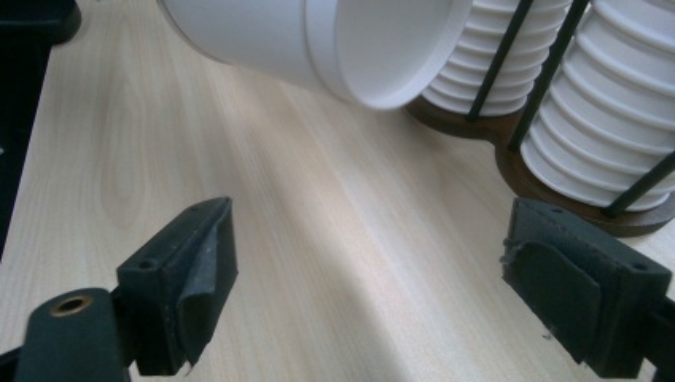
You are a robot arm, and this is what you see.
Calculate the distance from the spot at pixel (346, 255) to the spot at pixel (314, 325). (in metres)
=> 0.040 metres
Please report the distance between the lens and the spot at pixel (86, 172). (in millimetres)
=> 226 millimetres
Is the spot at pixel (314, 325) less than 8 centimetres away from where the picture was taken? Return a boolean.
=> false
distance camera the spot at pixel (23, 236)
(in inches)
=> 7.7 inches
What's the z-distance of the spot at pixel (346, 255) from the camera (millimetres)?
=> 185 millimetres
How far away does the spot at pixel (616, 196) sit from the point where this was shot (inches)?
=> 7.1 inches
